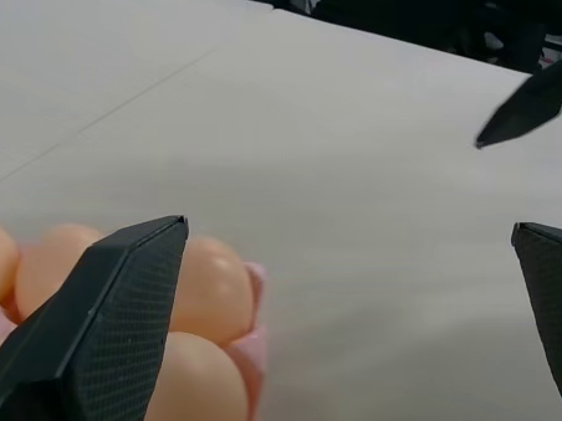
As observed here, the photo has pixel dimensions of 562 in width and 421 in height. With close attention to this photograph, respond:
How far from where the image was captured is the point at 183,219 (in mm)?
106

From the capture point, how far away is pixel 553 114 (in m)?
0.217

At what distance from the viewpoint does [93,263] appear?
0.075m

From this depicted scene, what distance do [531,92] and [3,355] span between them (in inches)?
8.73

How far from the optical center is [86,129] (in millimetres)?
358

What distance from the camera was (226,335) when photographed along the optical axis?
0.166 m

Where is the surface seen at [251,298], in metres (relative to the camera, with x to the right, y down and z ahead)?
(-0.010, 0.031, 0.177)

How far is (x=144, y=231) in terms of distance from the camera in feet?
0.294

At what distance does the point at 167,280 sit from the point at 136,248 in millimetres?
16

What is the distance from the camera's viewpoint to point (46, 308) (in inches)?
2.64

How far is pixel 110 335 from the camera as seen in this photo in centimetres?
6.8

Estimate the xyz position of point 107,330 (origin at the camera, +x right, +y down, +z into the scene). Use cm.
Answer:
(-2.3, 1.6, 6.7)

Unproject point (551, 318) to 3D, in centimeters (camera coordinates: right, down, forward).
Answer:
(4.8, 1.9, 8.4)

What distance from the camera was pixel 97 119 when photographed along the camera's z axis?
14.68 inches
